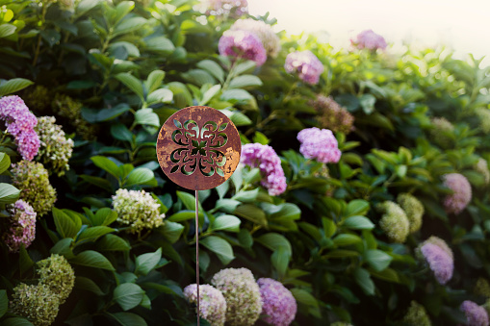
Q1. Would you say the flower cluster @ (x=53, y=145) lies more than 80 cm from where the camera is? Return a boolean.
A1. True

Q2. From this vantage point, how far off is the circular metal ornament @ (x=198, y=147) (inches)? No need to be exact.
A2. 63 in

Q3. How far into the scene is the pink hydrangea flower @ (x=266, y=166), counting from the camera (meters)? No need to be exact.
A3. 1.87 m

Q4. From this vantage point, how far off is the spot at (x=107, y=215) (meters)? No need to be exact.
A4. 1.65 m

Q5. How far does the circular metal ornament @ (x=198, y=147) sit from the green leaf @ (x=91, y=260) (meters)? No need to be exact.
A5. 0.37 m

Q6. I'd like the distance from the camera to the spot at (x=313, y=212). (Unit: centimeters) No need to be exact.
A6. 235 cm

